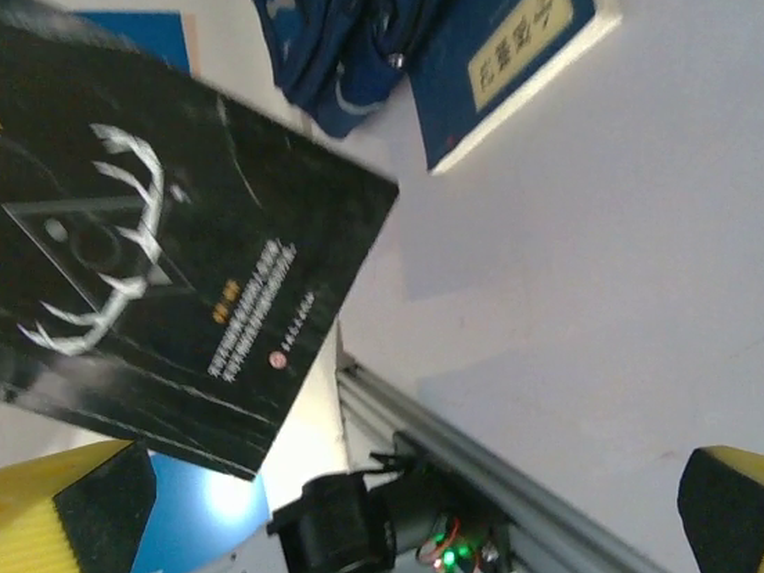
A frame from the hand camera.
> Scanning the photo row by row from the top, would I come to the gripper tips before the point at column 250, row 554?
Yes.
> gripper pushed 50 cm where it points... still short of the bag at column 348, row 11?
No
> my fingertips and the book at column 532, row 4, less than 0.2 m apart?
No
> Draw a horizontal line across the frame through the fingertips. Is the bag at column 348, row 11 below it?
No.
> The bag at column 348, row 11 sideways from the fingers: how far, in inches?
Just about 1.9 in to the left.
